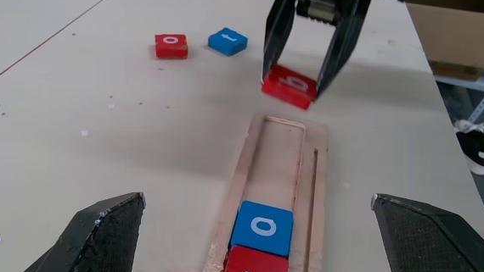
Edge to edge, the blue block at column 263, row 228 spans 0.032 m.
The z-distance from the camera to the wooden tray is 0.223 m.
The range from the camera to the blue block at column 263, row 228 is 0.186 m.
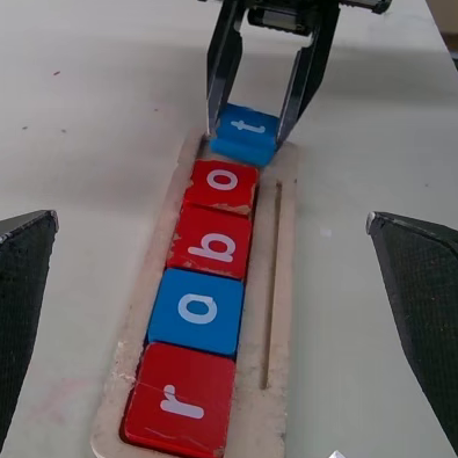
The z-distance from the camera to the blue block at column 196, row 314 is 0.166 m.
